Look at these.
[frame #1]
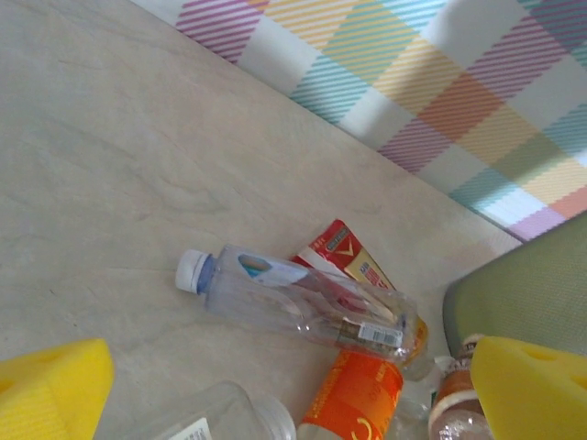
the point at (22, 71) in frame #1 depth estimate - 310 mm
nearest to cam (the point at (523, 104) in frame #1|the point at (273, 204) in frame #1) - the point at (273, 204) in frame #1
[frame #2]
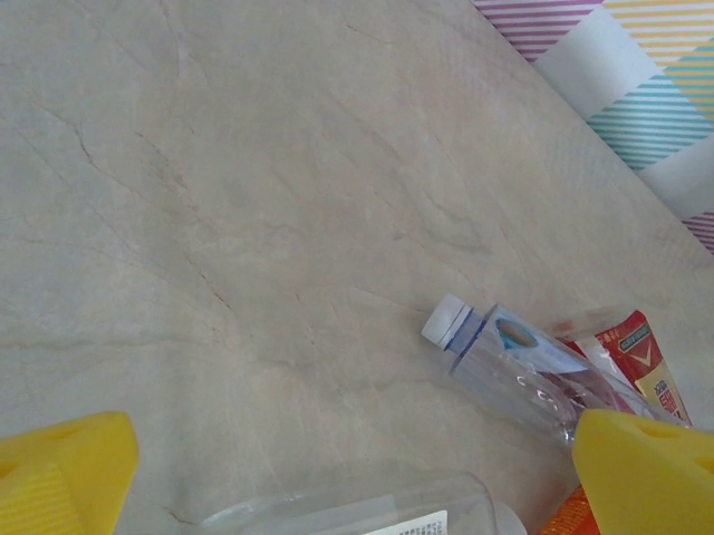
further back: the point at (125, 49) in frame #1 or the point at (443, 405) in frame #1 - the point at (125, 49) in frame #1
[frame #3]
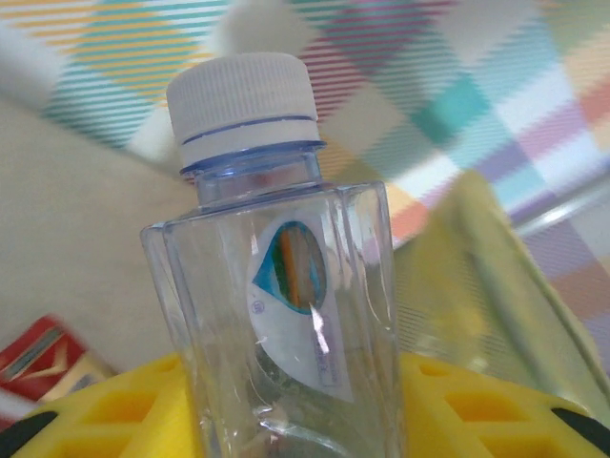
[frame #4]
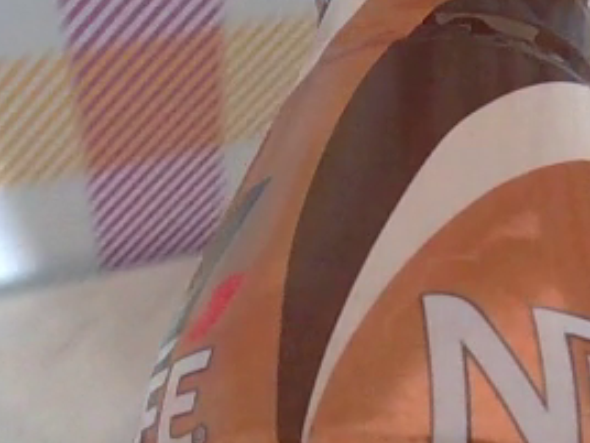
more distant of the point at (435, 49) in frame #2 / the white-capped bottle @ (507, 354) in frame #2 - the point at (435, 49) in frame #2
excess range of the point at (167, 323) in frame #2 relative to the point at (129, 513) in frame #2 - 30 mm
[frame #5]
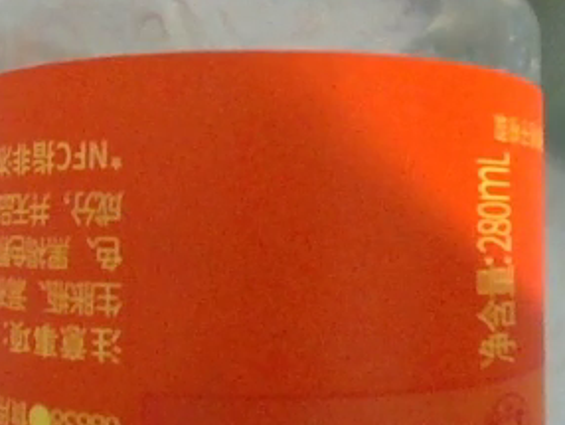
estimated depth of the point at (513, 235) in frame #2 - 360 mm
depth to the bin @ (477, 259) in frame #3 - 245 mm
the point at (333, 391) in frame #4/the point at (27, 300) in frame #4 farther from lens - the point at (27, 300) in frame #4
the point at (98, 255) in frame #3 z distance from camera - 360 mm
